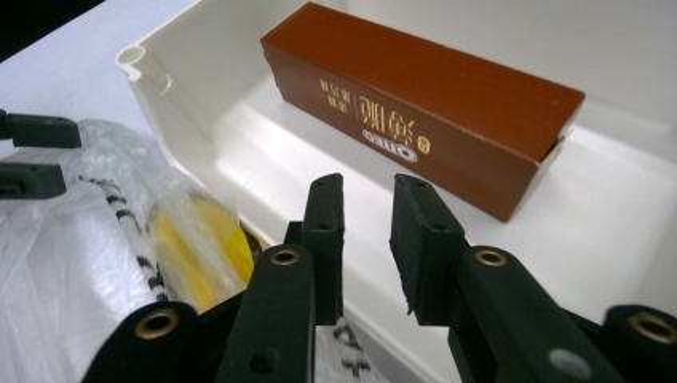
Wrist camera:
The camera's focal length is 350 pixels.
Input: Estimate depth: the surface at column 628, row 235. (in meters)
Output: 0.176 meters
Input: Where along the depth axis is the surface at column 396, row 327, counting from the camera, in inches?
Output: 6.8 inches
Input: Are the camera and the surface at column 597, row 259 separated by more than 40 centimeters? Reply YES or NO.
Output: NO
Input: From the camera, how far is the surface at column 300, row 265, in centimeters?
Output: 6.9 centimeters
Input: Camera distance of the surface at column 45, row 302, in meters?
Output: 0.214 meters
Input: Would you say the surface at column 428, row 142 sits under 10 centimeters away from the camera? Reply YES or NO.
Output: NO
